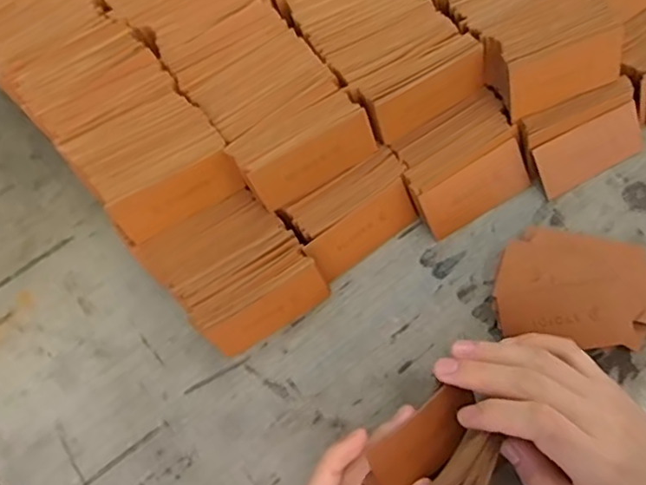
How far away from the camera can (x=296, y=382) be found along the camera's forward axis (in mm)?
409

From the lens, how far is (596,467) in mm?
298

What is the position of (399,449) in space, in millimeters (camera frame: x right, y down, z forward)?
(42, 112, 331)

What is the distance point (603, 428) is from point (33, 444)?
35.4cm

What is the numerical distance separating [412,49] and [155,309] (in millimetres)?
247

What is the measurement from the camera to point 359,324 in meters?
0.41

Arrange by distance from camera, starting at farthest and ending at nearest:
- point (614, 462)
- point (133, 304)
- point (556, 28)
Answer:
point (133, 304) > point (556, 28) > point (614, 462)

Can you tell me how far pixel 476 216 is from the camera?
421mm

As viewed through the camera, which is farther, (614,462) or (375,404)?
(375,404)

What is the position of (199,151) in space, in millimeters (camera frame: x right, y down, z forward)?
(-75, -56, 384)

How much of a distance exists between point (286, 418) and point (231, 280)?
0.317ft

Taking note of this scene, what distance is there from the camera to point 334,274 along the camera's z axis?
1.371 feet

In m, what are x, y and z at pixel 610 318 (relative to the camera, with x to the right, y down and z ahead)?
(0.182, 0.048, 0.374)

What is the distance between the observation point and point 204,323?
0.39 metres

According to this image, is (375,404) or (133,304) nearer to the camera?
(375,404)

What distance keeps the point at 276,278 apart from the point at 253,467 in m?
0.12

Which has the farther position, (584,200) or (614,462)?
(584,200)

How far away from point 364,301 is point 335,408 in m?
0.07

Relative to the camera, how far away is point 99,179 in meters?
0.39

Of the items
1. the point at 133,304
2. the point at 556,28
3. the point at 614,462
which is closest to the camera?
the point at 614,462

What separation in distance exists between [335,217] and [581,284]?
164mm

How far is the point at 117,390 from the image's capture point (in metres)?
0.42

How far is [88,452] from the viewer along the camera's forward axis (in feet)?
1.36
